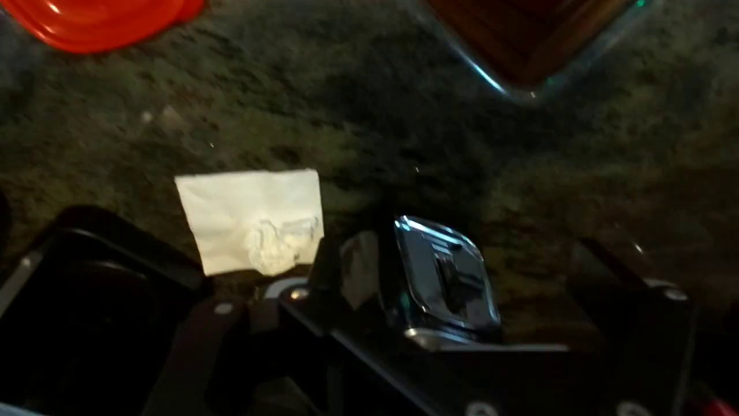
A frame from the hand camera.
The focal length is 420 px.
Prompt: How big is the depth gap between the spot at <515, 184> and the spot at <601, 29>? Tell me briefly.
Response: The range offset of the spot at <515, 184> beyond the spot at <601, 29> is 10.5 cm.

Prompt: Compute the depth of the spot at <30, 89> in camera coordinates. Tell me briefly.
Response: The distance from the camera to the spot at <30, 89> is 40.3 cm.

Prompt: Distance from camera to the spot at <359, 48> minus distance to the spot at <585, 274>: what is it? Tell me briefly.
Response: The extra depth of the spot at <359, 48> over the spot at <585, 274> is 26.1 cm.

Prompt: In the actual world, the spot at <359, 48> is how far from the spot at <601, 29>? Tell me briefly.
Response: The Euclidean distance from the spot at <359, 48> to the spot at <601, 29> measures 24.1 cm.

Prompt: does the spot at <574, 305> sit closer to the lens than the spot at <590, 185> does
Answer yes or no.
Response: No

